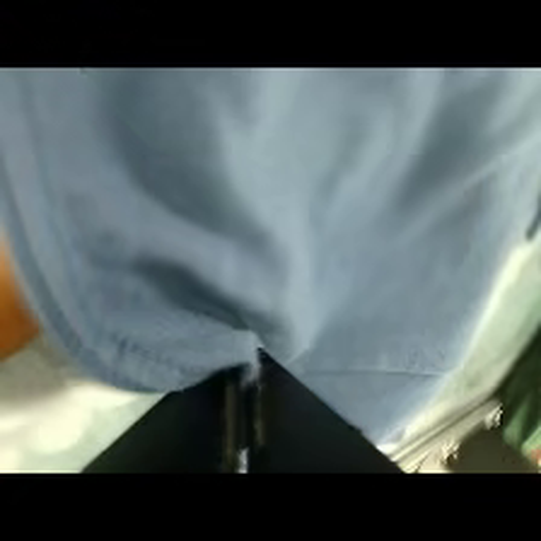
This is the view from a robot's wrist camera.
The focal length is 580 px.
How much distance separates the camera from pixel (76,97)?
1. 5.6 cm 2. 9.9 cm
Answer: 2. 9.9 cm
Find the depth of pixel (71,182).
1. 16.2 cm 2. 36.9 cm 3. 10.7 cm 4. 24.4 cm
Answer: 3. 10.7 cm
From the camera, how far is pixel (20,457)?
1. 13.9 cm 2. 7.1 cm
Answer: 1. 13.9 cm
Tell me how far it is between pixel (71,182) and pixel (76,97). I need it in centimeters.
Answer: 1.6 cm
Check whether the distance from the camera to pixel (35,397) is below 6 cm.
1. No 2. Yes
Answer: 1. No
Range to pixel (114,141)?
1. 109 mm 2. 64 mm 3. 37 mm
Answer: 1. 109 mm
